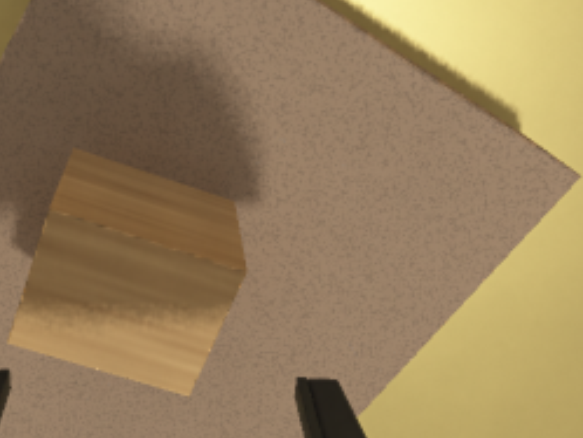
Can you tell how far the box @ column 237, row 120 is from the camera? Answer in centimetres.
19.8
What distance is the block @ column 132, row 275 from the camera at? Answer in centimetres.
16.8
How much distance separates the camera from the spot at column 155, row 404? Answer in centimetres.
23.9
